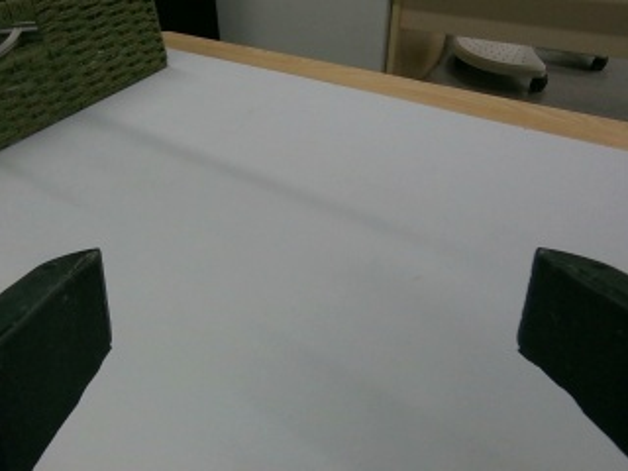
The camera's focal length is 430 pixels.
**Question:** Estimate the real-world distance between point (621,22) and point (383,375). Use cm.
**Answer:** roughly 134.3 cm

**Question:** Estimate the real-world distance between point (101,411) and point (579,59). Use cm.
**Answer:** roughly 226.4 cm

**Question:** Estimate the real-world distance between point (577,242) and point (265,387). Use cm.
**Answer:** roughly 22.9 cm

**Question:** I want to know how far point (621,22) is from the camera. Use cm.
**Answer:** roughly 116.3 cm

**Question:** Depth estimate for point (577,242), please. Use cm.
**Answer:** roughly 30.2 cm

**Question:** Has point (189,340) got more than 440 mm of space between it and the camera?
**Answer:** no

